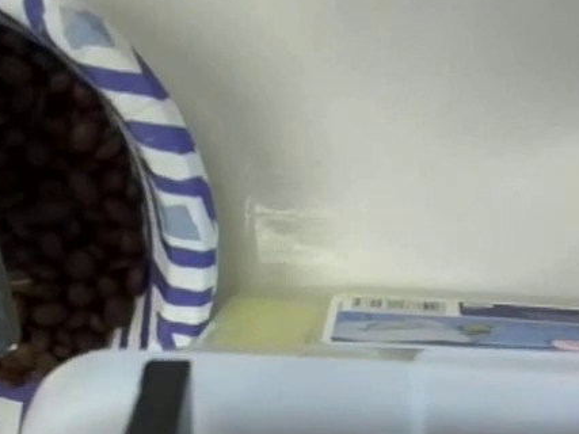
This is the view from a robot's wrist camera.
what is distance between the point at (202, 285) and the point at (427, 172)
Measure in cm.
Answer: I'd say 7.0 centimetres.
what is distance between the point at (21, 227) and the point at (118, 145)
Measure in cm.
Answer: I'd say 3.7 centimetres.
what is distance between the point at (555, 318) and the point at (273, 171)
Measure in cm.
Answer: I'd say 8.6 centimetres.
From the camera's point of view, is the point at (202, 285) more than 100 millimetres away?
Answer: Yes
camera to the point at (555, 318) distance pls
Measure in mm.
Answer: I'd estimate 266 millimetres.
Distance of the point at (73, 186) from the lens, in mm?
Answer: Approximately 268 millimetres.
